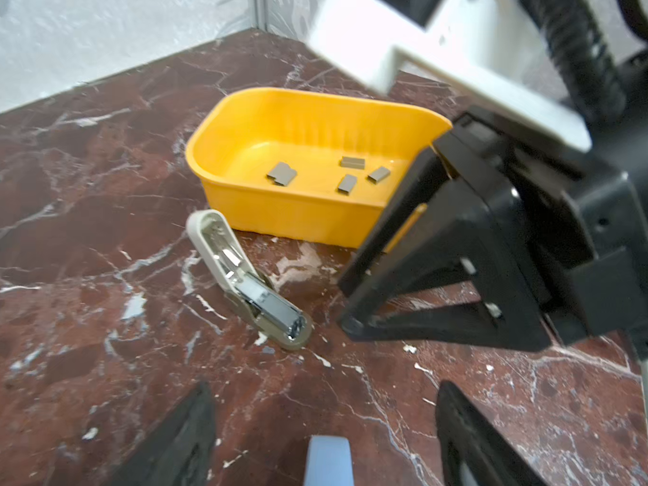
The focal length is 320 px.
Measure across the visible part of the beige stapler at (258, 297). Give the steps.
Real span ≈ 11.1 cm
Opposite edges: (190, 216), (300, 347)
Apparent span = √((300 − 190)² + (347 − 216)²) = 171 px
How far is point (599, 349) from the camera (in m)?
0.24
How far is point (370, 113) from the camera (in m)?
0.35
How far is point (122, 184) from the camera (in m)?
0.34
